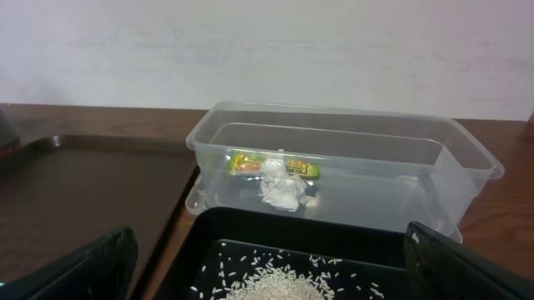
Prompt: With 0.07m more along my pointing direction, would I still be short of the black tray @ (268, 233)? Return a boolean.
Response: True

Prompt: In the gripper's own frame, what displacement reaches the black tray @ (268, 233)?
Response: 0.003m to the right, 0.127m down, 0.149m forward

